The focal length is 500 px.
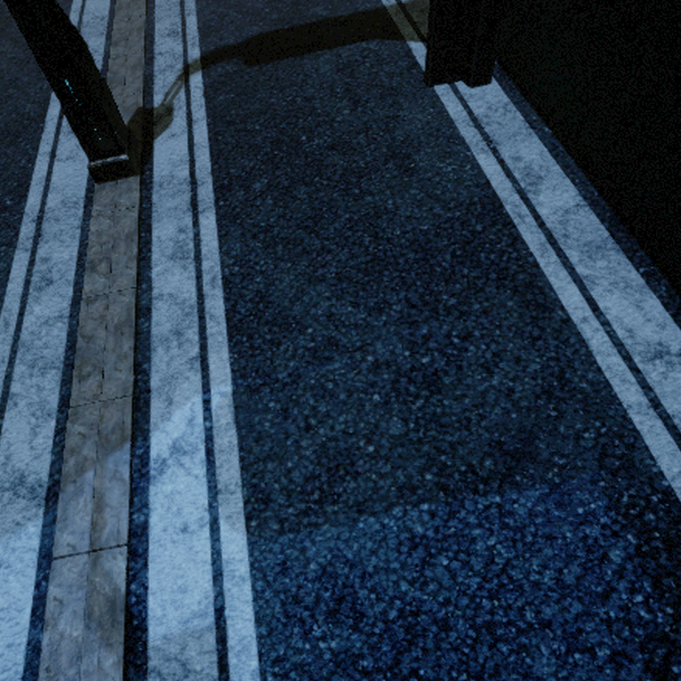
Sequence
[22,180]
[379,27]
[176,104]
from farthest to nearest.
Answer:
[379,27] > [176,104] > [22,180]

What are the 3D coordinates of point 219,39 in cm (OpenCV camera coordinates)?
(-185, -448, 774)

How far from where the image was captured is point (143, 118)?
6.64 m

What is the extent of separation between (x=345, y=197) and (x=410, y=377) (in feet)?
7.52

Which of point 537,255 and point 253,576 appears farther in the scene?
point 537,255

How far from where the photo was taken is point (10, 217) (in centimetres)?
559

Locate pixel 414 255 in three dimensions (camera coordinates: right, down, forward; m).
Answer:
(0.67, -0.77, 4.76)

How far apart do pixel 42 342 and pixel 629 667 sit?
5033 millimetres

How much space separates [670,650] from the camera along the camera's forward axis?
280cm

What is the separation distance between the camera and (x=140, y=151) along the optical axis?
6133 millimetres

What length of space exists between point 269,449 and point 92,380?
1735 millimetres

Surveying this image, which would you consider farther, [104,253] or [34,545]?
[104,253]

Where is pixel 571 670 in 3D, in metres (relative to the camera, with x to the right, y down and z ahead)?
(1.29, 1.86, 2.75)

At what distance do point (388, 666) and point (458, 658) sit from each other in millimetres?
406

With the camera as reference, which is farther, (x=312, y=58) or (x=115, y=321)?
(x=312, y=58)

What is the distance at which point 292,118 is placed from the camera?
6295 millimetres

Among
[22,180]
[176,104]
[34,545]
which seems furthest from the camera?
[176,104]

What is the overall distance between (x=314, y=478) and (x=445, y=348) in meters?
1.52

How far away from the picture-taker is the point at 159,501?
11.4 ft

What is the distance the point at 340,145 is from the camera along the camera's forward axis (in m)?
5.89

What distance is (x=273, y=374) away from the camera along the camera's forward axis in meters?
4.06

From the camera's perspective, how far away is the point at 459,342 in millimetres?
4141

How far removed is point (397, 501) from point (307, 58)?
6.28m
